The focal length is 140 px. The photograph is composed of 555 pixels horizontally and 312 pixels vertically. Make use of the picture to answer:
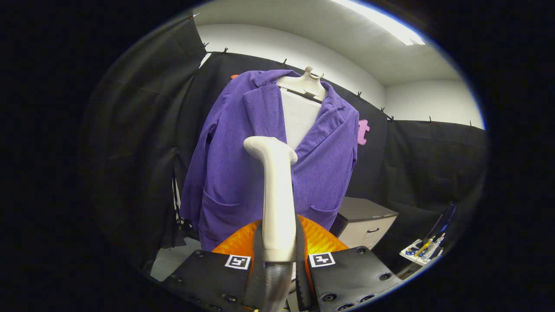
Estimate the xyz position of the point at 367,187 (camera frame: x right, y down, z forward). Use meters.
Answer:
(0.924, 0.313, 1.291)

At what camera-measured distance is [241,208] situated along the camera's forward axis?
0.296 m

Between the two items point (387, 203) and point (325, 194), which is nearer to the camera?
point (325, 194)

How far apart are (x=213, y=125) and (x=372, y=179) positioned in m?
1.562

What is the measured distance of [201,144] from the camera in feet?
0.948

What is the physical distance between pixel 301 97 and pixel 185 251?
150.9cm

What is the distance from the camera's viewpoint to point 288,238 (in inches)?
3.56

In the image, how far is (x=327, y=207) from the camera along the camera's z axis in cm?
37.7

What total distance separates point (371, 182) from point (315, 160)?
1355 mm

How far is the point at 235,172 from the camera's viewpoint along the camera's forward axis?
294mm

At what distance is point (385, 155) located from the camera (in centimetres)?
134.5

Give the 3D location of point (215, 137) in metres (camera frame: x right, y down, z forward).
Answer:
(-0.141, -0.060, 0.279)

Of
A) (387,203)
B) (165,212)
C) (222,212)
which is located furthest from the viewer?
(387,203)

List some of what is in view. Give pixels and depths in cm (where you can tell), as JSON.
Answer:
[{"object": "white panel", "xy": [298, 119], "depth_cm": 34.1}, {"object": "hanger", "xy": [305, 85]}, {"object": "steamer", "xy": [275, 195], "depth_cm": 12.3}, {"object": "jacket", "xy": [231, 156], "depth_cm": 29.1}, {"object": "small cabinet", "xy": [367, 221], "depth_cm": 49.2}]

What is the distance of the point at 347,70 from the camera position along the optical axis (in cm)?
173.0

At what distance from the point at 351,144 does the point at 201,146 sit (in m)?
0.411

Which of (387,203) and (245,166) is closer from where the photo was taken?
(245,166)

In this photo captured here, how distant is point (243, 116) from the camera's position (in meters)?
0.294
